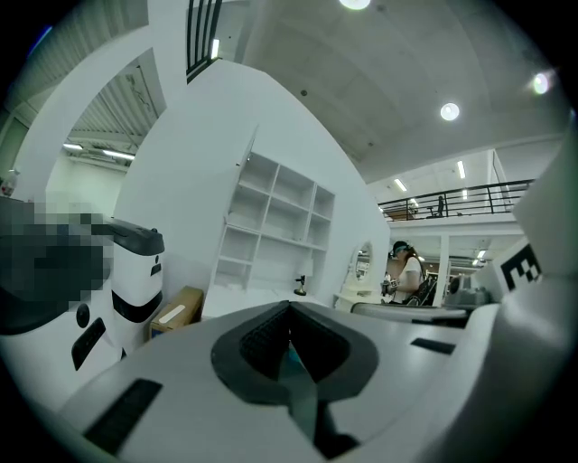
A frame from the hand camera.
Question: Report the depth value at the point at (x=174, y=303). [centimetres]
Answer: About 64.6cm.

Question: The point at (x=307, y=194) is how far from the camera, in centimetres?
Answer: I'd estimate 137.5cm.

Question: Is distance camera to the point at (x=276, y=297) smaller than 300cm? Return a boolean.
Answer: true

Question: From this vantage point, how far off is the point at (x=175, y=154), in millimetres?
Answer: 974mm, roughly.

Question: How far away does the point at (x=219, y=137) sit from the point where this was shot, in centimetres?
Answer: Maybe 115.4cm.

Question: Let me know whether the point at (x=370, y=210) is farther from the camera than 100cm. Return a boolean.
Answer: true

